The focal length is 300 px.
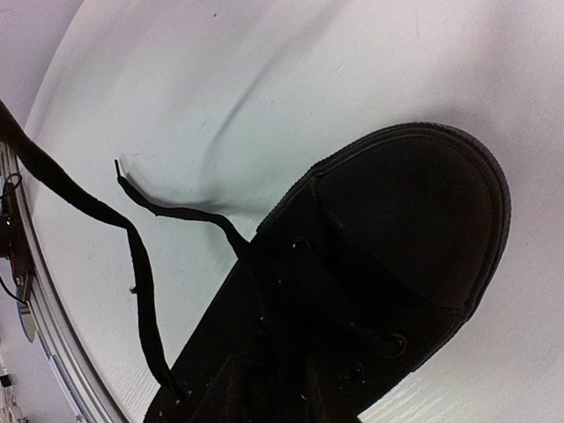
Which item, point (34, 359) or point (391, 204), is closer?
point (391, 204)

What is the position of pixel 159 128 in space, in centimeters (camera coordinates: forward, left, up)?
(20.0, 8.2, 6.0)

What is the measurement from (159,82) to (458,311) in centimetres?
23.2

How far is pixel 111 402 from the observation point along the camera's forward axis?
0.752 feet

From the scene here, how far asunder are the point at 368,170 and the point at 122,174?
0.642 ft

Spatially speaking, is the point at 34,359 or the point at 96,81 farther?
the point at 34,359

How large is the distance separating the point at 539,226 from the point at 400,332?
8.2cm

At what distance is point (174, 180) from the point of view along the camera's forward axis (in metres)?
0.190

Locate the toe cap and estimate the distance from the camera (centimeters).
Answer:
[414,221], 8.6 centimeters

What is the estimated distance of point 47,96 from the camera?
33.8 cm

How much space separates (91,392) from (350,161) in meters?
0.320

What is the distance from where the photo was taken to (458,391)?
0.107m

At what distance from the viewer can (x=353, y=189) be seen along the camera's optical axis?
3.91 inches

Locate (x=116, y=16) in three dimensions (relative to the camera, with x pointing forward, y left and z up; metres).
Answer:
(0.256, 0.175, 0.216)

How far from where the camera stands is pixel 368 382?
0.088m

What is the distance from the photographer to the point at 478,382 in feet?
0.337

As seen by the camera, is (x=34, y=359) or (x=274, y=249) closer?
(x=274, y=249)

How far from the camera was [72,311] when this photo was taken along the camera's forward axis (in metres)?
0.265
